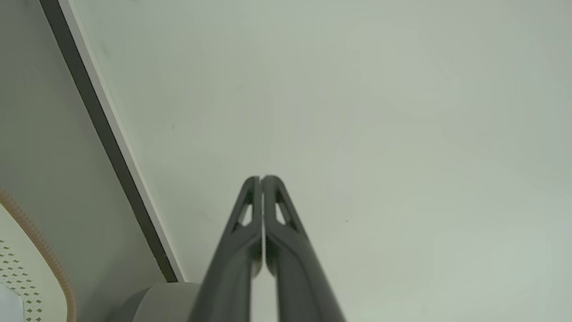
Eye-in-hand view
Operator: Which has more distance from the camera: pixel (360, 305) or pixel (503, 129)? Answer in a sentence.
Robot: Between pixel (503, 129) and pixel (360, 305), the object deeper in the scene is pixel (360, 305).
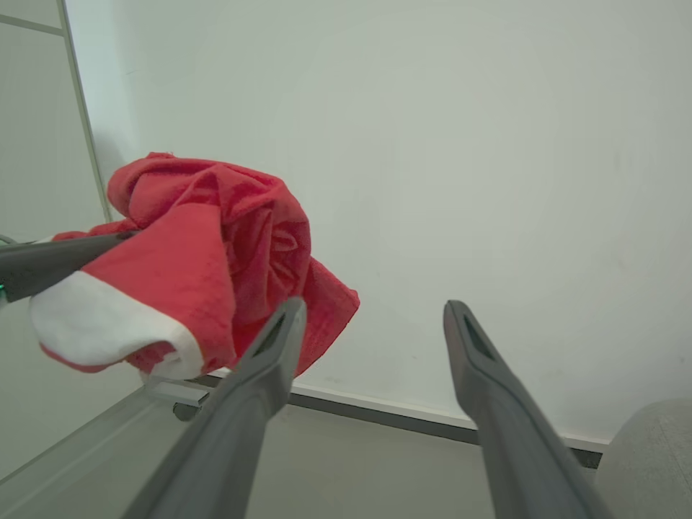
Operator: Which has more distance from the camera: pixel (450, 453) or pixel (298, 221)? Answer in a sentence.
Robot: Between pixel (298, 221) and pixel (450, 453), the object deeper in the scene is pixel (450, 453).
